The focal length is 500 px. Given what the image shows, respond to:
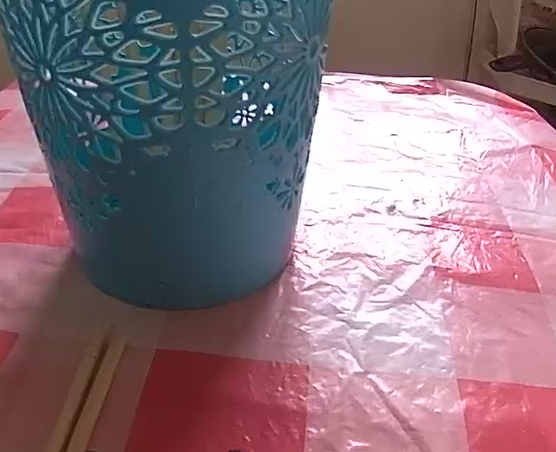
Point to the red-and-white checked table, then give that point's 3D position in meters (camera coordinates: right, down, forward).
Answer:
(449, 420), at (0.063, 0.063, 0.158)

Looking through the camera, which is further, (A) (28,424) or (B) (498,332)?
(B) (498,332)

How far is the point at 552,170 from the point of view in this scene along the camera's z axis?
325 mm

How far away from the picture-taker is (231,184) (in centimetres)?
16.5

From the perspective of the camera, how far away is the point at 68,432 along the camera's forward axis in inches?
5.58

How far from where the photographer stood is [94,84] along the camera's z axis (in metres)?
0.135

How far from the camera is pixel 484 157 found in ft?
1.076

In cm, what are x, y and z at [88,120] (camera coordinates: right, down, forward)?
(-5.6, -3.4, 14.4)

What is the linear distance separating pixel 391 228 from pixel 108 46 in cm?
16.7

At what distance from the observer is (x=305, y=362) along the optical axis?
0.177 metres

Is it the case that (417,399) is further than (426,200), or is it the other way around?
(426,200)

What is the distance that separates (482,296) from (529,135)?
0.716 ft

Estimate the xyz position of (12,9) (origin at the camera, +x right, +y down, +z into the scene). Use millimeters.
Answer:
(-74, -71, 128)

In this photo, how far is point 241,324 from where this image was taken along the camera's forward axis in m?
0.190

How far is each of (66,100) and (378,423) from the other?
144 mm

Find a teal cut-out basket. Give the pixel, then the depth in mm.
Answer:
(164, 78), 135 mm

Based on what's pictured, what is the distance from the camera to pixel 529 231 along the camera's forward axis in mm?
260

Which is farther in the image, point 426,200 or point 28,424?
point 426,200

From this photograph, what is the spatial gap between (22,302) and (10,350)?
0.028 m
